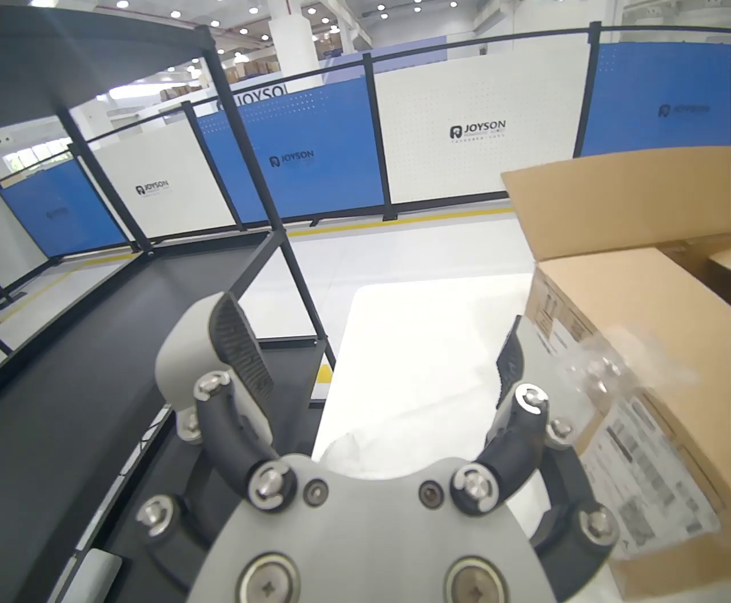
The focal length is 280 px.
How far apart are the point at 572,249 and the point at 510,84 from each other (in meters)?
2.209

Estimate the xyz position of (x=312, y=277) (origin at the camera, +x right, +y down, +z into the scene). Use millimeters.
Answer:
(-424, -169, 1898)

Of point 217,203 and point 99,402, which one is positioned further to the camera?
point 217,203

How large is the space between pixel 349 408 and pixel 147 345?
29.8cm

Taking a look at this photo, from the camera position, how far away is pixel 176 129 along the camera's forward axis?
2117 millimetres

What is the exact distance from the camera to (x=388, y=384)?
37.4cm

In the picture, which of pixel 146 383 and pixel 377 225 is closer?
pixel 146 383

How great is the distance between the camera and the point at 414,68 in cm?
180.0

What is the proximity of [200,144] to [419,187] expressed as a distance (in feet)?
6.057

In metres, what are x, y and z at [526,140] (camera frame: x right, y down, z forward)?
(1.137, -1.198, 1.975)

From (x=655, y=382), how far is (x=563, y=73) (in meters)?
2.446

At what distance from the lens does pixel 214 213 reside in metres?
2.538

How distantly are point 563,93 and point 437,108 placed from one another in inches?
33.68

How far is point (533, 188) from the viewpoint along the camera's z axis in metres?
0.298

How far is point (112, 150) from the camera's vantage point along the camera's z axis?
2.237 meters

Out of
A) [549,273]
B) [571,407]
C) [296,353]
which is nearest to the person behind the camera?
[571,407]

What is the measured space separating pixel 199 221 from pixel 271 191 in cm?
83.1

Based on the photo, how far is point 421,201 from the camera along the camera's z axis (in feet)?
7.794

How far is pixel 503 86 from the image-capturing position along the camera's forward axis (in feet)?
5.861

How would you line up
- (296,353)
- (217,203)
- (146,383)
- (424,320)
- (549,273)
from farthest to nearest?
(217,203) > (296,353) > (424,320) > (146,383) > (549,273)

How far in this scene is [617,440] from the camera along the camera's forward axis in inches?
6.99

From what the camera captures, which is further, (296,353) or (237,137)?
(296,353)

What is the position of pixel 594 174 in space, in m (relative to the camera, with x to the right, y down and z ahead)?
(0.247, -0.143, 0.293)
